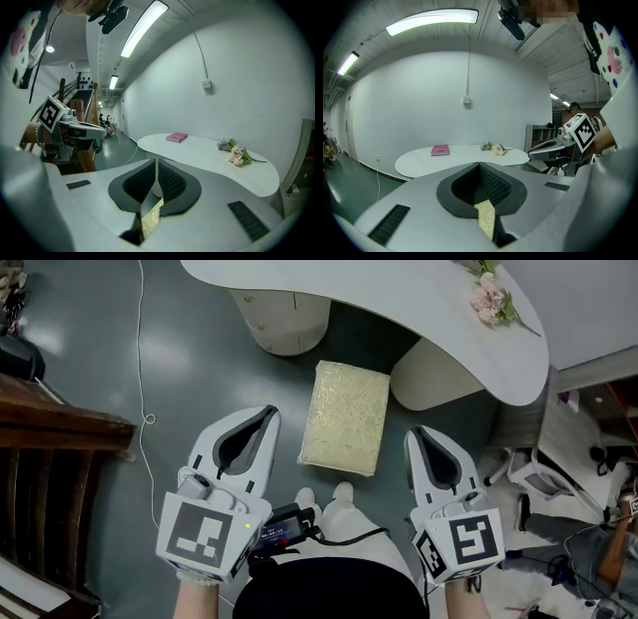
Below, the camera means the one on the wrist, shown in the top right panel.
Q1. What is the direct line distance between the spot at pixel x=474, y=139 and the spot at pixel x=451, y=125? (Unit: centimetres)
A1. 33.6

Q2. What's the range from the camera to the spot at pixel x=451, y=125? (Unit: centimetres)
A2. 88.4

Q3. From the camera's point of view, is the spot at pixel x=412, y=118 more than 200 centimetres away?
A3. No

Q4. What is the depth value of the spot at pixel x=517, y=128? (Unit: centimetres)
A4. 112.1

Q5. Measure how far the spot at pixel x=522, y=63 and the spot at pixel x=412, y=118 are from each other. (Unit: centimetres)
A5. 215.0

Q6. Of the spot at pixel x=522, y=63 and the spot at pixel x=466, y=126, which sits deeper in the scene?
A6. spot at pixel x=522, y=63

